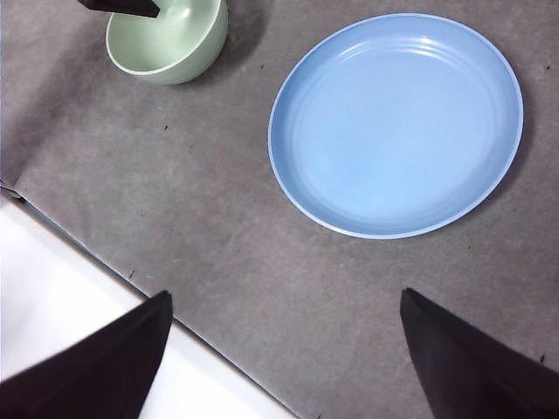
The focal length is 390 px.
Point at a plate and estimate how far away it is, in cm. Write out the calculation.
Position in the image: (395, 130)
Edges: (269, 126), (521, 126)
Size in the image = 521 − 269 = 252 px
Real size ≈ 19.8 cm
Depth = focal length × real size ÷ size in the image = 390 × 19.8 ÷ 252 = 30.6 cm
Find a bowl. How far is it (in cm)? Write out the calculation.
Position in the image: (169, 48)
Edges: (106, 42), (224, 42)
Size in the image = 224 − 106 = 118 px
Real size ≈ 12.7 cm
Depth = focal length × real size ÷ size in the image = 390 × 12.7 ÷ 118 = 42.0 cm
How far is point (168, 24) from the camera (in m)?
0.462
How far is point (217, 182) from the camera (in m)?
0.386
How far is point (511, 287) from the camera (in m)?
0.281
